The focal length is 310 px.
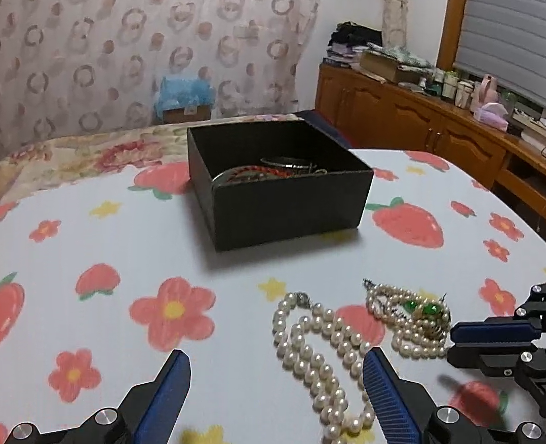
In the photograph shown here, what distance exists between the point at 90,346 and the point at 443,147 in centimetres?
157.8

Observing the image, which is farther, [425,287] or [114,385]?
[425,287]

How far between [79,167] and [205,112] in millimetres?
1033

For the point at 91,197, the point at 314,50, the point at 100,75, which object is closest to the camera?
the point at 91,197

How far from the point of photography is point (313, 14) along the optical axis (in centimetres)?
187.1

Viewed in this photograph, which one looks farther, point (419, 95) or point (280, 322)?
point (419, 95)

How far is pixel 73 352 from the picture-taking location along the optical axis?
14.8 centimetres

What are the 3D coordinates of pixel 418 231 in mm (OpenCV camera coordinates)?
(140, 6, 279)

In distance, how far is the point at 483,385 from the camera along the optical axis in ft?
0.485

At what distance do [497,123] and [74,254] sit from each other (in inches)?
63.50

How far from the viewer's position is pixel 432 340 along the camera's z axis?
17.5 cm

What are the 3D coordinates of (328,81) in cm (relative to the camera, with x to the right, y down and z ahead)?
(39.9, -105.1, 211.4)

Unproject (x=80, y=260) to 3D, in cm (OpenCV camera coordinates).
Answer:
(-15.3, 2.4, 21.2)

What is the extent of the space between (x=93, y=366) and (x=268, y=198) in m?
0.157

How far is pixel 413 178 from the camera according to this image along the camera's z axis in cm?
38.0

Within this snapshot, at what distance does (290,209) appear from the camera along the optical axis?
9.03 inches

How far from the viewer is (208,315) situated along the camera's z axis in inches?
7.19

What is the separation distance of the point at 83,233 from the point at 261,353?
191 millimetres

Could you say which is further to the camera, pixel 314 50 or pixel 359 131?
pixel 314 50

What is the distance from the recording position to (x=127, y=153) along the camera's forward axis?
107.3 cm

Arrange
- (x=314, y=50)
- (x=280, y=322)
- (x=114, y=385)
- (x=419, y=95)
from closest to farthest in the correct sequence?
(x=114, y=385), (x=280, y=322), (x=419, y=95), (x=314, y=50)

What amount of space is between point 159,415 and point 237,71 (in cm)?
219.4

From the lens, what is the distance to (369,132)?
1835 mm
